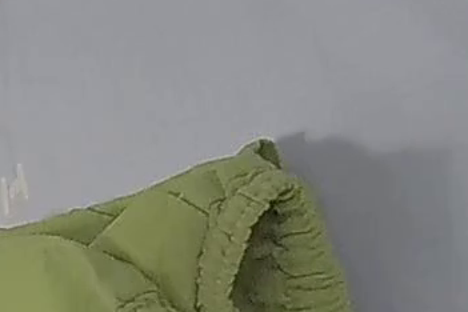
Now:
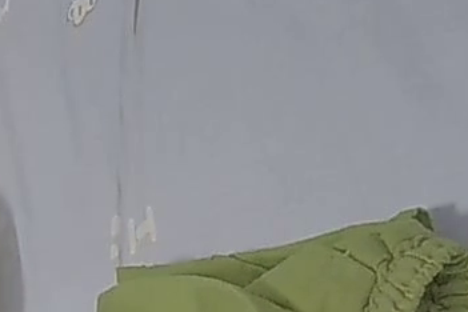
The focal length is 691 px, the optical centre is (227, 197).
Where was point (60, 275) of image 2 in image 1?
out of view
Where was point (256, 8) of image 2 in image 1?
out of view
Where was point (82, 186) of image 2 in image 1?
out of view
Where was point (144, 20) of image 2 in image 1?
out of view
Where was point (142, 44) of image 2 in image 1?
out of view
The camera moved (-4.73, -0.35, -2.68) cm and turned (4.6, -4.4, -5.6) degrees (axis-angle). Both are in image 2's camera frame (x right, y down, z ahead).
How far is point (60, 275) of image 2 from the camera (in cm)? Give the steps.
Same point in image 1: out of view, so can't triangulate
Estimated depth ~ 55.1 cm
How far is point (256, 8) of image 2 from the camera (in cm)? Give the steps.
Same point in image 1: out of view, so can't triangulate
Estimated depth ~ 42.4 cm
